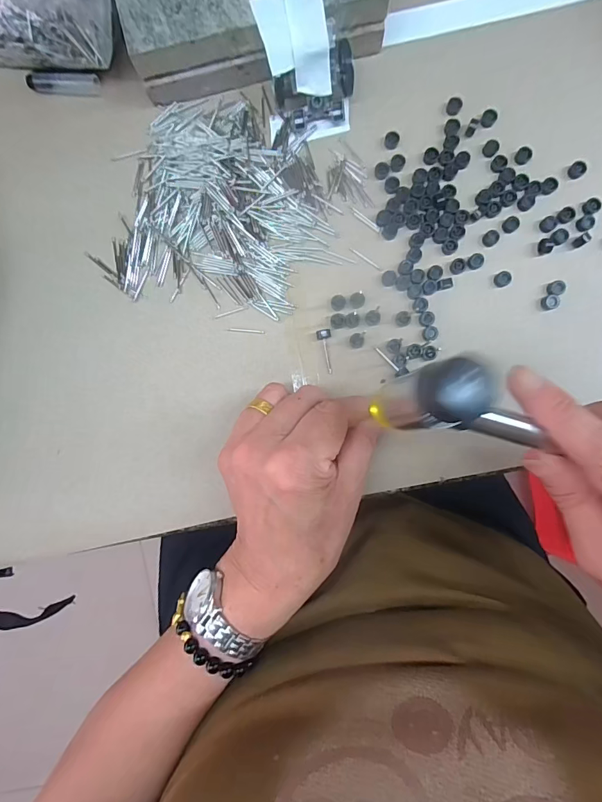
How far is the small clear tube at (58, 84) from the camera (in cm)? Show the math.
Edges: (26, 83), (100, 85)
True size ≈ 4.8 cm
Size in pixels = √((100 - 26)² + (85 - 83)²) = 74 px
Focal length ≈ 410 px
Depth = focal length · true size / size in pixels = 410 · 4.8 / 74 = 26.6 cm
